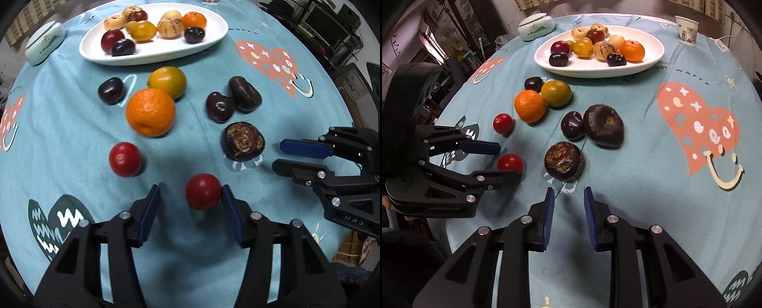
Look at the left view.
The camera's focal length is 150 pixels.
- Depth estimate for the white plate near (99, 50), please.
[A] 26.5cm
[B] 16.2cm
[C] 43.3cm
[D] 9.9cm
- [B]
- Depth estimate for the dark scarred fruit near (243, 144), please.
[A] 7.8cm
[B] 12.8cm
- [B]
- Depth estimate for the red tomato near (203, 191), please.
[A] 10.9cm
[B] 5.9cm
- [A]
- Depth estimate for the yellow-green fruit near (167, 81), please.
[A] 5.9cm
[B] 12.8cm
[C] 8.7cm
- [B]
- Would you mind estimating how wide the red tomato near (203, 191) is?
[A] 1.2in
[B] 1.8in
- [A]
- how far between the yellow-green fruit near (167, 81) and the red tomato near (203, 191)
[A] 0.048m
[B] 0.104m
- [B]
